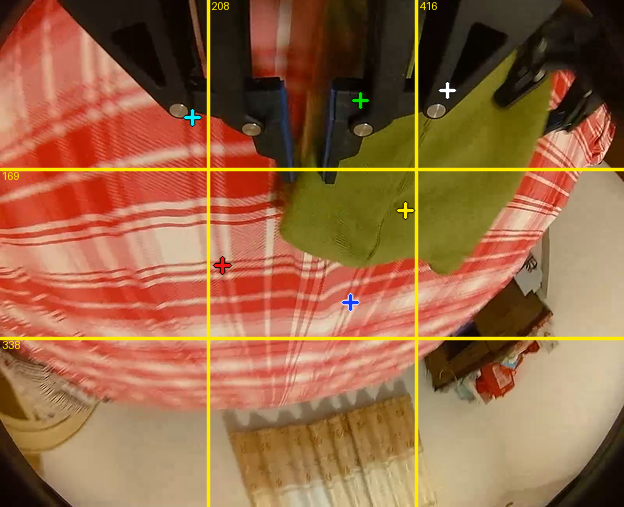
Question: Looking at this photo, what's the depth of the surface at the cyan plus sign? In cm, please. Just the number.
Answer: 11.4

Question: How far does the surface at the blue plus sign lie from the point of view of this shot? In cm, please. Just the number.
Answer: 29.9

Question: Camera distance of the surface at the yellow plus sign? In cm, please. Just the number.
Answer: 15.8

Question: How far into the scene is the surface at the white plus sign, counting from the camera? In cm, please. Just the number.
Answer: 5.4

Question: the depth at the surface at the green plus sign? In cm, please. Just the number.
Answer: 6.7

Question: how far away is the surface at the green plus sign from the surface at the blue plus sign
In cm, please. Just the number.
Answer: 26.7

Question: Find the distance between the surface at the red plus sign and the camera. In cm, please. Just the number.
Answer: 20.2

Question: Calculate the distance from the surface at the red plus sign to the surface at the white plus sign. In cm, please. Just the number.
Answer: 20.3

